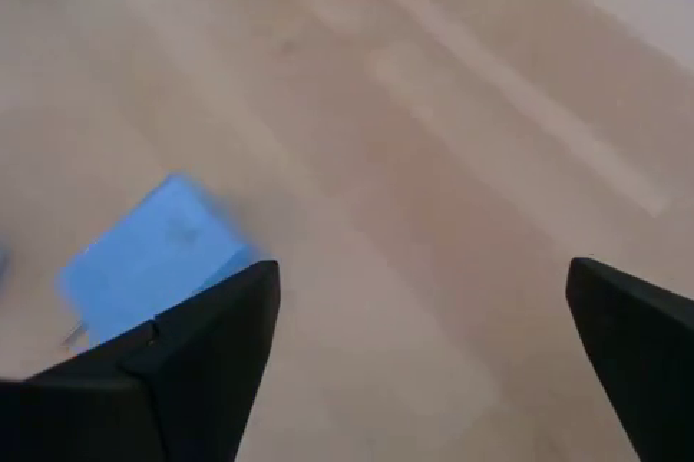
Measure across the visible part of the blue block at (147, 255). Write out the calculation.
Real size ≈ 5.8 cm
Endpoints: (70, 300), (224, 212)
Size in pixels = √((224 - 70)² + (300 - 212)²) = 177 px
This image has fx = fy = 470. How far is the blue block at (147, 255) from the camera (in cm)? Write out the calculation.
Depth = focal length × real size / size in pixels = 470 × 5.8 / 177 = 15.4 cm
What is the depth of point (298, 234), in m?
0.183
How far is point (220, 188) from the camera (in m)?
0.193
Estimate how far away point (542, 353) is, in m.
0.159
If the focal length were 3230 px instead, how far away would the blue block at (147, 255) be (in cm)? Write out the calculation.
Depth = focal length × real size / size in pixels = 3230 × 5.8 / 177 = 105.8 cm
